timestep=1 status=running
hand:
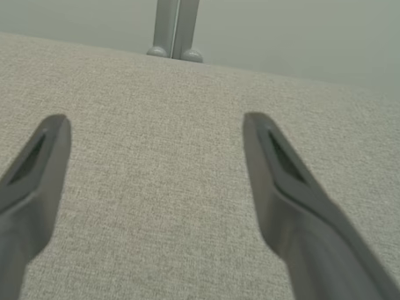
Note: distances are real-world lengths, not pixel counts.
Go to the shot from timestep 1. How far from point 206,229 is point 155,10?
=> 22.4 inches
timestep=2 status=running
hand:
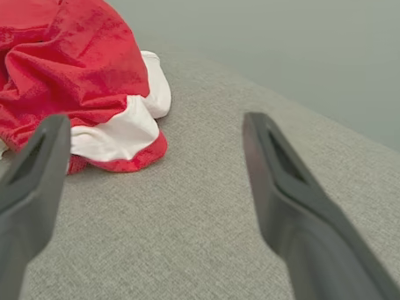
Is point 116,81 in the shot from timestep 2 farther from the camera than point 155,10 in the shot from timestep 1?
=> No
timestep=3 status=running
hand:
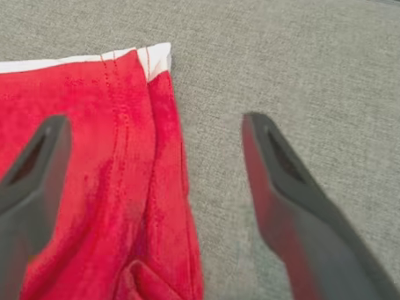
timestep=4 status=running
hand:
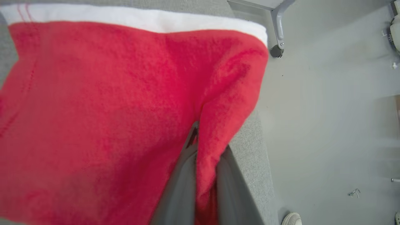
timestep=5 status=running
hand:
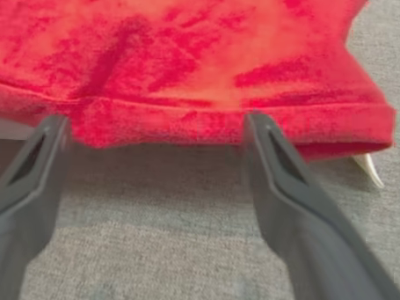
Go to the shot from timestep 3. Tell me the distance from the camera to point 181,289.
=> 7.0 inches
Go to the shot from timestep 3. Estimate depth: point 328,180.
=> 7.9 inches
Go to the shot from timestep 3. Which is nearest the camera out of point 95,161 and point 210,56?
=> Point 95,161
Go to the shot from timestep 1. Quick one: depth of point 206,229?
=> 10.6 inches
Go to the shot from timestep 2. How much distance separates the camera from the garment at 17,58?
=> 12.6 inches
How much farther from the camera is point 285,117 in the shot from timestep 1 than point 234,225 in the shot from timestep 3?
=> 8.0 inches
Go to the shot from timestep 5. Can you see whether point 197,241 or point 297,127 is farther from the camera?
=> Point 197,241
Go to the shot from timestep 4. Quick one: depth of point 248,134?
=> 7.1 inches
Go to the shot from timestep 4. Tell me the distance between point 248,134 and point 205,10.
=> 6.0 inches
